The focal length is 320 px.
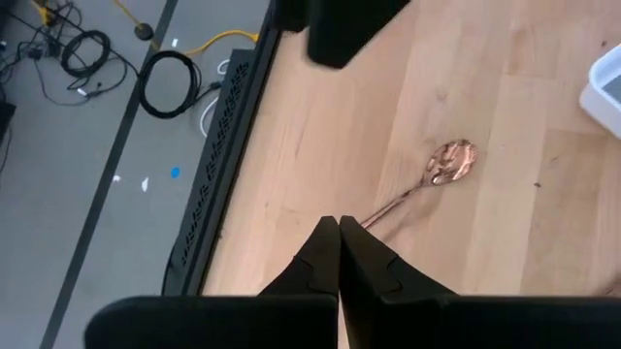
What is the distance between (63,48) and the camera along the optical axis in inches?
71.93

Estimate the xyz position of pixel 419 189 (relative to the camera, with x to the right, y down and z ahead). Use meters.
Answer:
(0.106, 0.012, 0.313)

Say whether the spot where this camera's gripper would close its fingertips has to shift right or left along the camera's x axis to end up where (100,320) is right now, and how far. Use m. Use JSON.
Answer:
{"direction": "left", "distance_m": 0.034}

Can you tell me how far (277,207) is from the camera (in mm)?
347

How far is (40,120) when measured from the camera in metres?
1.763

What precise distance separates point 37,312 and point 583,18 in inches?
83.87

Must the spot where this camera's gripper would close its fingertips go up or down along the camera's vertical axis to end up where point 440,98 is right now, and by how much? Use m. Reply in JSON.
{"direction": "up", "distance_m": 0.102}

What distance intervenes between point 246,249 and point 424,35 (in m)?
0.307

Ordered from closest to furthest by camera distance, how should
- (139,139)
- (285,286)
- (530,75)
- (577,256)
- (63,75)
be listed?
(285,286) < (577,256) < (530,75) < (139,139) < (63,75)

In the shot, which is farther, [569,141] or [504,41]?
[504,41]

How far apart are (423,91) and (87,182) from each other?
1.764 metres

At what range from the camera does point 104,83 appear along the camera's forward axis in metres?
1.682

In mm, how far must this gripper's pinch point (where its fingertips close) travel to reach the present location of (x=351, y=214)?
219

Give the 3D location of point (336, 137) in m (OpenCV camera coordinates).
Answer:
(0.025, -0.044, 0.346)

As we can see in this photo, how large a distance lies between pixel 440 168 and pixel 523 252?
10.4cm

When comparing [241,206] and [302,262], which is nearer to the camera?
[302,262]

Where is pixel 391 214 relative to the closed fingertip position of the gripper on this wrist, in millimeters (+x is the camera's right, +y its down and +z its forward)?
(68, 18, 205)

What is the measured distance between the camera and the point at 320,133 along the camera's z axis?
35.2 cm

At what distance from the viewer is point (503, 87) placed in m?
0.312

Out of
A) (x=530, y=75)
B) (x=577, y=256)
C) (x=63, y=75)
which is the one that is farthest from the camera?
(x=63, y=75)

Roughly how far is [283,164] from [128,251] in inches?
54.17

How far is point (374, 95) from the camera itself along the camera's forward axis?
0.345 m

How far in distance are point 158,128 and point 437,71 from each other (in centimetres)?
147.6

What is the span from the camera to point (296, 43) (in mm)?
384

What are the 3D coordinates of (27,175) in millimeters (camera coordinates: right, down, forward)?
(-1559, -9, 1698)

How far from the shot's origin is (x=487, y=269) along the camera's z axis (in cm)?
28.4

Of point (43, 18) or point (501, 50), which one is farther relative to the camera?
point (43, 18)
